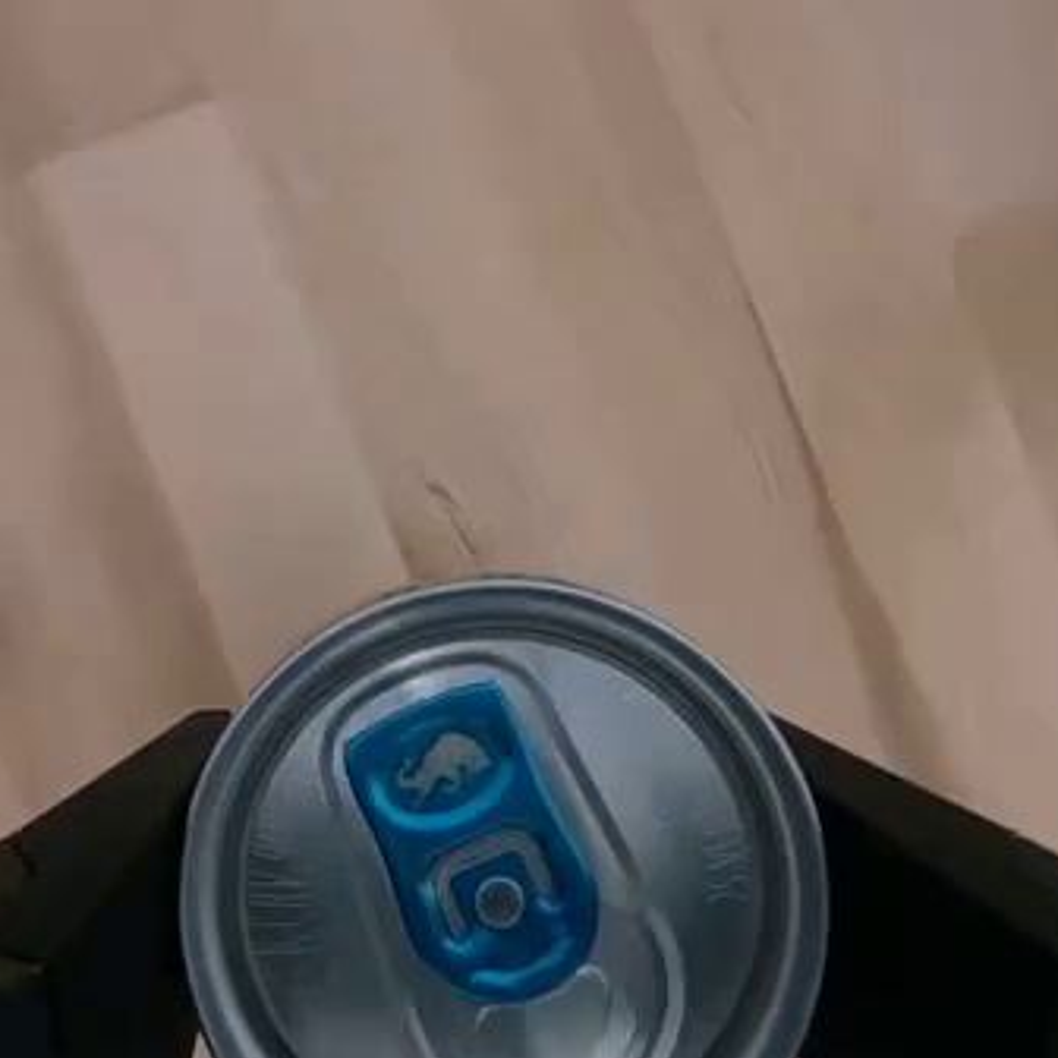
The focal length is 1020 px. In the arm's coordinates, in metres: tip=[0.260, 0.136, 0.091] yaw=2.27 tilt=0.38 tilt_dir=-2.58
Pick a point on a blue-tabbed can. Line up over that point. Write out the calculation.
Blue-tabbed can: pixel (495, 851)
Going straight down, the gripper lands at: (489, 745)
Offset right in the picture ≈ -0.005 m
Offset up in the picture ≈ -0.004 m
Picture right, in the arm's axes = (cos(yaw), sin(yaw)) = (cos(2.27), sin(2.27)) = (-0.644, 0.765)
Picture up, in the arm's axes = (-sin(yaw), cos(yaw)) = (-0.765, -0.644)
Move = offset right × picture right + offset up × picture up = -0.005 × (-0.644, 0.765) + (-0.004) × (-0.765, -0.644) = (0.006, -0.001) m
New position = tip + move = (0.260, 0.136) + (0.006, -0.001) = (0.266, 0.135) m
Distance to move = √(0.006² + (-0.001)²) = 0.006 m
Lined up before moving (within 0.02 m)? 0.006 < 0.02, so yes
